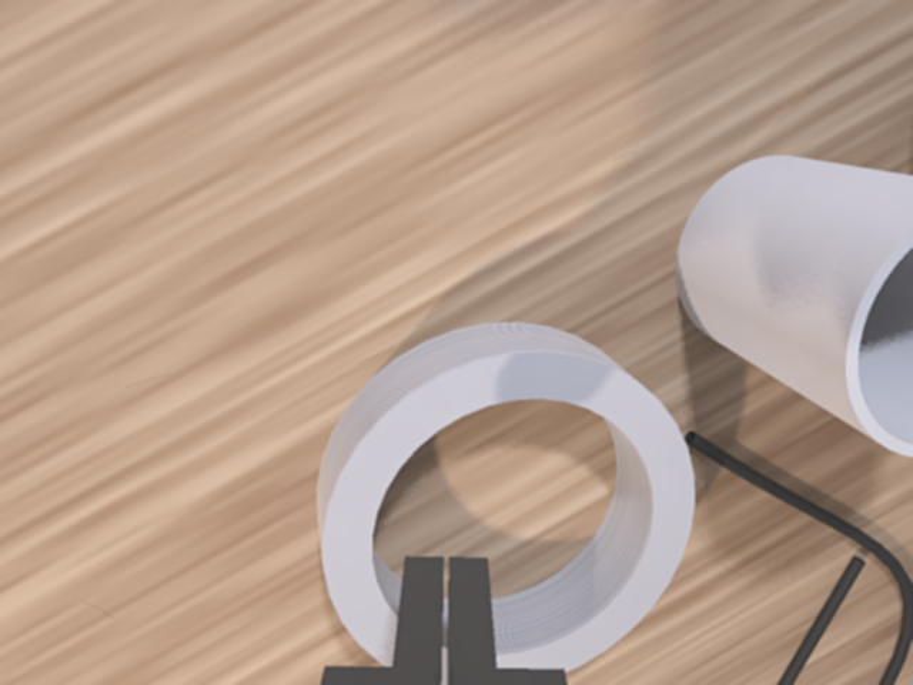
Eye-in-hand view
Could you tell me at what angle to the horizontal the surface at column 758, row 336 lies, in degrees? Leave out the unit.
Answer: 90
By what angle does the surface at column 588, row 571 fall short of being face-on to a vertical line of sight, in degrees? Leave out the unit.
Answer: 90
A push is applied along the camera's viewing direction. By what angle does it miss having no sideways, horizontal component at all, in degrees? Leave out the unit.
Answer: 23
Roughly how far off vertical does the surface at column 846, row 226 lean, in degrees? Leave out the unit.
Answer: 0
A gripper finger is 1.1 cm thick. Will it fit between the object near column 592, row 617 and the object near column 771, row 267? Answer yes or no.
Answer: Yes
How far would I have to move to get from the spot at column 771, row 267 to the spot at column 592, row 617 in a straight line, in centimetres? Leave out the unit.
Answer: 10.8
